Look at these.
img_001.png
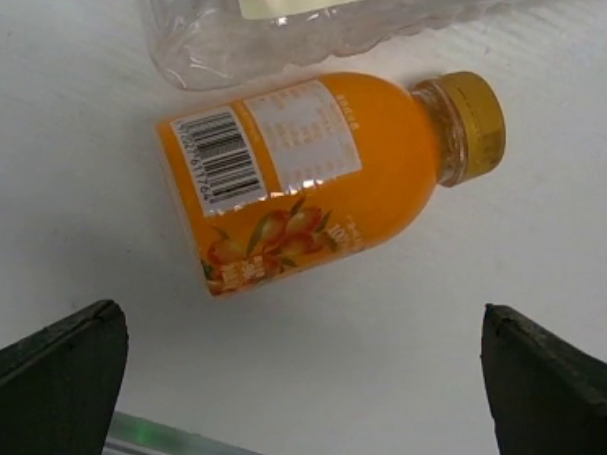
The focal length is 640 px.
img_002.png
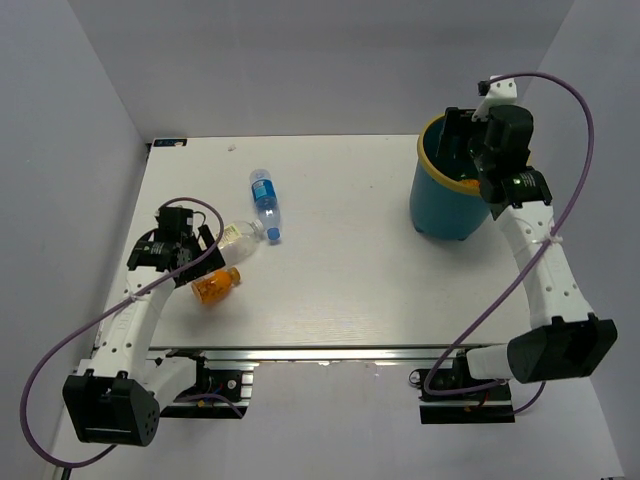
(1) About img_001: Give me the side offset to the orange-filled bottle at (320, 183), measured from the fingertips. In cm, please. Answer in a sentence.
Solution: Centering the tool tip on the orange-filled bottle at (320, 183) calls for a sideways translation of 0.4 centimetres to the right.
